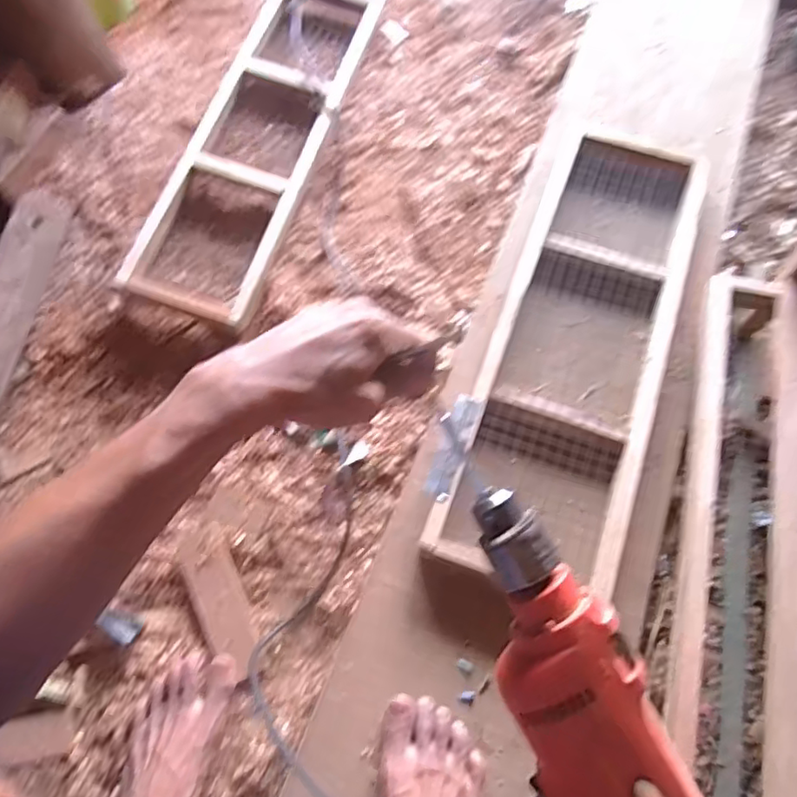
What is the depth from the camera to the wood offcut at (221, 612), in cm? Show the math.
Edges: (194, 551), (239, 680)
Real size across the line of sight ≈ 14.5 cm
Apparent size = √((239 - 194)² + (680 - 551)²) = 137 px
Focal length ≈ 610 px
Distance = focal length × real size / apparent size = 610 × 14.5 / 137 = 64.6 cm
